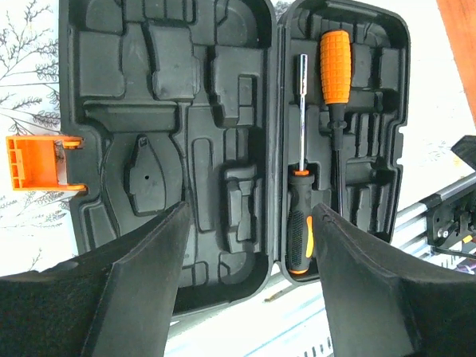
Knock the orange handle into the orange latch: which way does the orange latch go on camera, right or left?
(A) right
(B) left
B

If someone looks at this photo as it is, which side, left or right, should they search for the orange latch?
(A) right
(B) left
B

After turning the picture upside down, would the orange handle end up nearer the top edge than the orange latch?
(A) yes
(B) no
B

For someone facing the lens head-on, which arm, right or left, could reach the orange handle without crossing their body?
(A) left
(B) right
A

